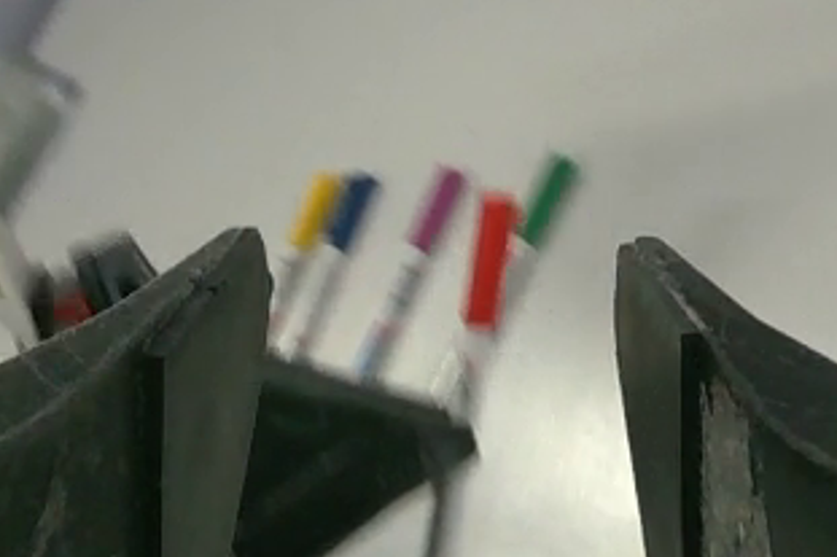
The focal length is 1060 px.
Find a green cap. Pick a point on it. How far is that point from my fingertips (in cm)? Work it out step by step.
Where the fingertips would meet: pixel (461, 249), depth ~ 14.9 cm
Green cap: pixel (561, 170), depth ~ 46.4 cm
Ahead = object depth - fingertip depth = 46.4 - 14.9 = 31.5 cm
Right of the fingertips ~ 3.7 cm
Down from the fingertips ~ 0.1 cm
Distance = sqrt(ahead**2 + right**2 + down**2) = sqrt(31.5**2 + 3.7**2 + 0.1**2) = 31.7 cm
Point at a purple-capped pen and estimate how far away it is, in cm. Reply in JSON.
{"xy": [442, 203], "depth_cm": 49.1}
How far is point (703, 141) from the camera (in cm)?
43.7
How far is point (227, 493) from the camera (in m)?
0.130
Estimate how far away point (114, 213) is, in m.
0.644
